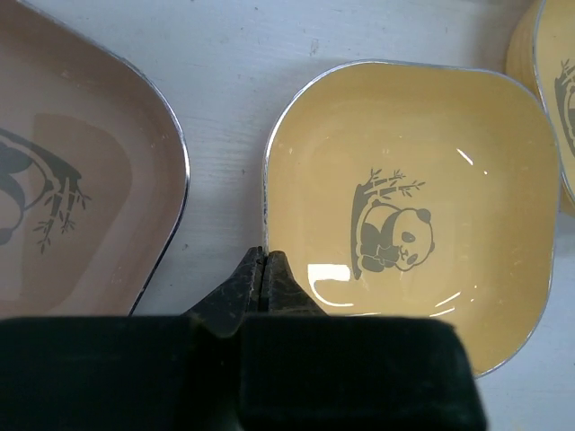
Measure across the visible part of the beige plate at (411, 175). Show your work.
True size ~ 14.6 cm
Edges: (264, 201), (553, 229)
Apparent size = sqrt((553 - 264)**2 + (229 - 201)**2) = 290 px
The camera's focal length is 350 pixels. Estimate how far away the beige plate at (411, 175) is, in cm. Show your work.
Depth = focal length * true size / apparent size = 350 * 14.6 / 290 = 17.6 cm
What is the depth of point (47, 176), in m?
0.15
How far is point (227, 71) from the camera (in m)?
0.17
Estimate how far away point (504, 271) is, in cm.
19.1
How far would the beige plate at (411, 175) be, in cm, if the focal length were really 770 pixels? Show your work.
Depth = focal length * true size / apparent size = 770 * 14.6 / 290 = 38.8 cm
